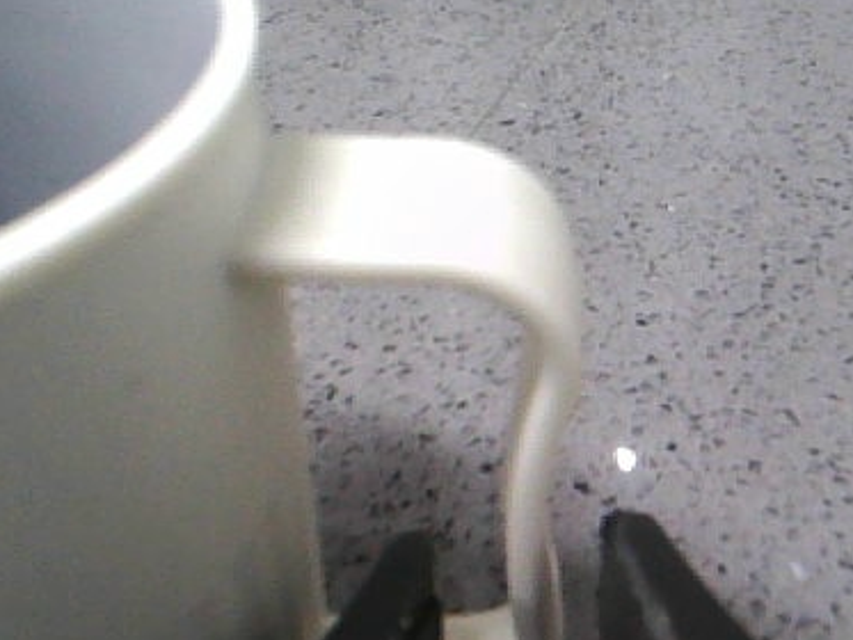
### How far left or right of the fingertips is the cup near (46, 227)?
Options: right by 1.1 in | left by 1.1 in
left by 1.1 in

